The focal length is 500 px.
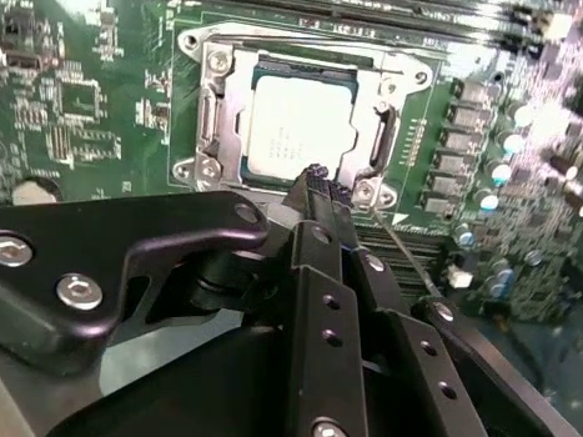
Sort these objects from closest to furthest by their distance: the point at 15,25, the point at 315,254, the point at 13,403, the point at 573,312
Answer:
the point at 13,403 → the point at 315,254 → the point at 15,25 → the point at 573,312

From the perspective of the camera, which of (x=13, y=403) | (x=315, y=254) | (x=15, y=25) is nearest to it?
(x=13, y=403)

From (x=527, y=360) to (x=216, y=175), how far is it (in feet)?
0.56

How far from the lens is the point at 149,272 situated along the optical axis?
9.1 cm

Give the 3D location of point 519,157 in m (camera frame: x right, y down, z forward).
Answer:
(0.102, -0.027, 0.224)

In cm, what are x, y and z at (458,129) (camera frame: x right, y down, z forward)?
(7.1, -3.8, 21.4)

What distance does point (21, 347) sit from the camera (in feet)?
0.22

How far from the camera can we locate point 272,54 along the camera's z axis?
0.20 m

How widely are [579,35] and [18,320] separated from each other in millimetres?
219

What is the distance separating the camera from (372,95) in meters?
0.20

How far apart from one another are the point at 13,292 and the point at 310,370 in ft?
0.14

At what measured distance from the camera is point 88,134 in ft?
0.70

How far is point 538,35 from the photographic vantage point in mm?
186

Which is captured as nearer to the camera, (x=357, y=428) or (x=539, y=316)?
(x=357, y=428)

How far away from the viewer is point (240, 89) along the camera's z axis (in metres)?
0.20

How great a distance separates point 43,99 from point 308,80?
112mm

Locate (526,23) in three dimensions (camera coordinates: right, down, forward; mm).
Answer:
(88, -73, 189)

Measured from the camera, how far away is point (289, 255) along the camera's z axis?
109mm

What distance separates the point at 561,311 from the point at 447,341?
0.19 metres

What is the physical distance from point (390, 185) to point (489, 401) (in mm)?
141

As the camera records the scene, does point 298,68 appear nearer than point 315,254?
No

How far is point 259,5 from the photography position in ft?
0.62

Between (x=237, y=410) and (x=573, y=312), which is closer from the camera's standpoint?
(x=237, y=410)
